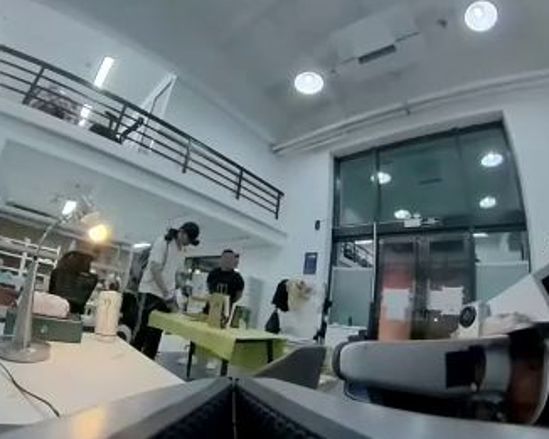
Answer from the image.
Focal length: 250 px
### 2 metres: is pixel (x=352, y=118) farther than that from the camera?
yes

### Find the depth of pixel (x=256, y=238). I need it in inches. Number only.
206.2

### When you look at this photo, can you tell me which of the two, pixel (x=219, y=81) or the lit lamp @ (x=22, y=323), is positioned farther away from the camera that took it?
pixel (x=219, y=81)

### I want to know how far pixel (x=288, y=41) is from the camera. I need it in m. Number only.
4.255

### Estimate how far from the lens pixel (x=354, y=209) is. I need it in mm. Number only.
5234

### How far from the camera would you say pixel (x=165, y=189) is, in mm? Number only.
3592

